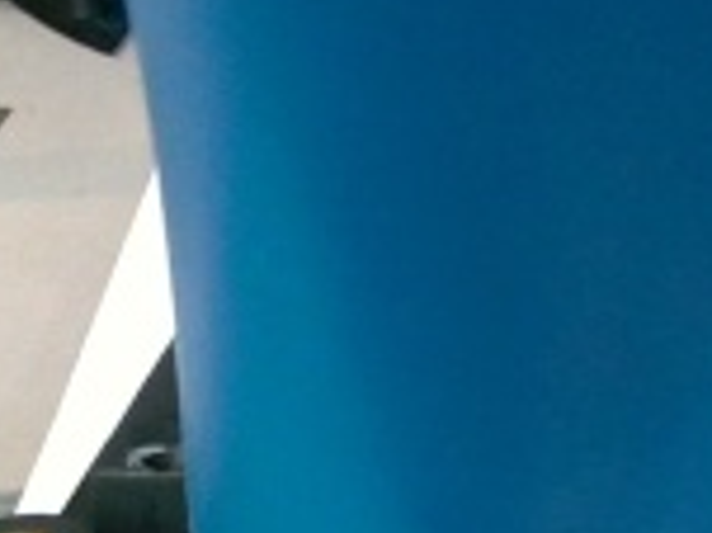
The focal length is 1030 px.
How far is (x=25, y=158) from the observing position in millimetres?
1993

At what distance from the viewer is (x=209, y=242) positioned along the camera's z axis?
0.055 m

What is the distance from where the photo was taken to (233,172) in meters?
0.051

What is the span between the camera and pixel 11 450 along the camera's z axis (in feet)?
4.560

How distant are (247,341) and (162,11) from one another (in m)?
0.018

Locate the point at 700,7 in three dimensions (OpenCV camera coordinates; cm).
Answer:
(1.4, -1.0, 4.1)

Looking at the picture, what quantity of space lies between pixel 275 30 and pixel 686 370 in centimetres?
2.5

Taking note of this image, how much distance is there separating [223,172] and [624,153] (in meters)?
0.020

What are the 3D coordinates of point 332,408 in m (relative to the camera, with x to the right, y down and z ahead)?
(-0.001, 0.008, 0.054)

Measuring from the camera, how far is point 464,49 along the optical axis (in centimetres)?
4.3

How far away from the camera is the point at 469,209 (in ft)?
0.151

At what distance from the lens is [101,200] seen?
1868mm

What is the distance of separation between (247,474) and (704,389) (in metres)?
0.027

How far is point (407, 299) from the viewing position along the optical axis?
0.049 meters

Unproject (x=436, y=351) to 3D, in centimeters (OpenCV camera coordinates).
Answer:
(0.4, 0.4, 5.0)

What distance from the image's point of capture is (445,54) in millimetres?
43
